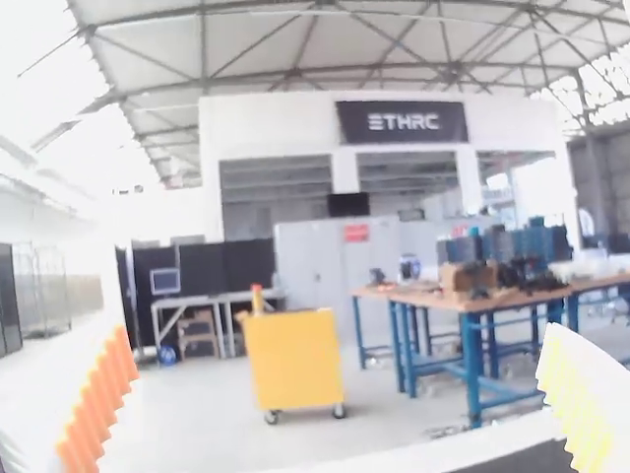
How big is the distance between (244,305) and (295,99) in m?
3.103

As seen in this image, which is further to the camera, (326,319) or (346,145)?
(346,145)

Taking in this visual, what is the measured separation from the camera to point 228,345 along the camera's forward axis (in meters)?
7.675

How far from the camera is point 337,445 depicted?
12.008ft

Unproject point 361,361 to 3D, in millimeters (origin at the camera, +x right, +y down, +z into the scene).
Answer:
(254, 1315, 6136)

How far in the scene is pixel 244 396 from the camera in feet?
17.532

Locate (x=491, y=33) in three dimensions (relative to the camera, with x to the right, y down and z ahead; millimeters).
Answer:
(2036, -2852, 6508)

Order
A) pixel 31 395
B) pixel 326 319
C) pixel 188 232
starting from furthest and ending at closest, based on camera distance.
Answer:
pixel 188 232, pixel 31 395, pixel 326 319

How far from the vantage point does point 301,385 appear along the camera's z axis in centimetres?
425.1

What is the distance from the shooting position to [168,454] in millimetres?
3530

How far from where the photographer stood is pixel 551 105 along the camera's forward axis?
7494mm

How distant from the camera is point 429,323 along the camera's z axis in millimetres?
6662

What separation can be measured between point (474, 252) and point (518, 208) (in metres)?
4.134

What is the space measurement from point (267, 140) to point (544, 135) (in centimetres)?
407.6

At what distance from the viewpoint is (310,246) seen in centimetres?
820.3

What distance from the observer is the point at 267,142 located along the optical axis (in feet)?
24.280

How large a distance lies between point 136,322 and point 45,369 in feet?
6.401

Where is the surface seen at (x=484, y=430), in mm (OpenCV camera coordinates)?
(371, 469, 1275)

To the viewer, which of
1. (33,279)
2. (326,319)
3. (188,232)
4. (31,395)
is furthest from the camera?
(188,232)

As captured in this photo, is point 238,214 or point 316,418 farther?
point 238,214

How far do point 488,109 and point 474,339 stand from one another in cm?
512.3

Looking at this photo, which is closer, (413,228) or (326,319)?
(326,319)

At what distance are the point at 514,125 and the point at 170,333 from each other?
595.7 centimetres
